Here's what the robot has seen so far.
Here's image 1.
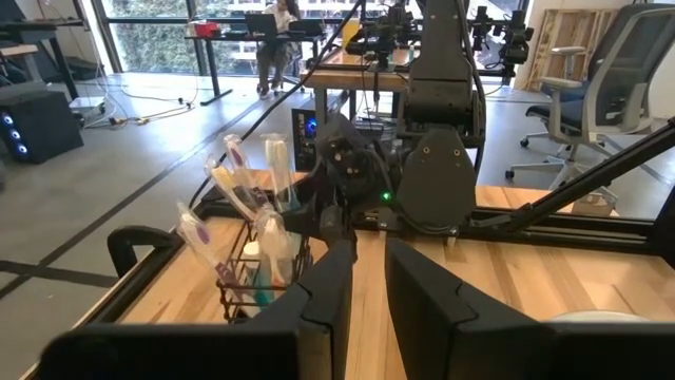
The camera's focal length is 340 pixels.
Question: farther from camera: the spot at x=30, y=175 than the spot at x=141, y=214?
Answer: yep

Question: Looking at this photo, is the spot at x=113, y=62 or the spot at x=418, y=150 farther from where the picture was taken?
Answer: spot at x=113, y=62

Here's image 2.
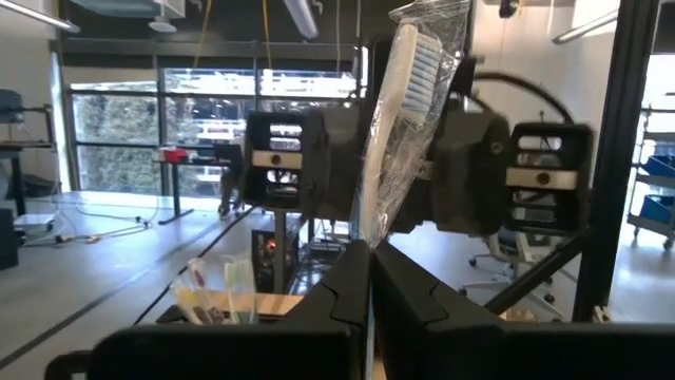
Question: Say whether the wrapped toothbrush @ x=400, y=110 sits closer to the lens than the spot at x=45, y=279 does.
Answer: yep

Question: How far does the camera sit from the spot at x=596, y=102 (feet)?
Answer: 12.2

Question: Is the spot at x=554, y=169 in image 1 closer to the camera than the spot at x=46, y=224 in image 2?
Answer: yep

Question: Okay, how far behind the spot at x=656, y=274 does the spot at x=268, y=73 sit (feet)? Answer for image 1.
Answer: 11.6

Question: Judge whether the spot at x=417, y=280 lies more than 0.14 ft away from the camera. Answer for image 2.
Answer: yep

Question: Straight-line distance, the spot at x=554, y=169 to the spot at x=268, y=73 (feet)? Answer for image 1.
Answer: 10.2

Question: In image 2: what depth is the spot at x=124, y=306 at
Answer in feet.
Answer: 7.6

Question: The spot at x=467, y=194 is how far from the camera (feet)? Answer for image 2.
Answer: 0.5

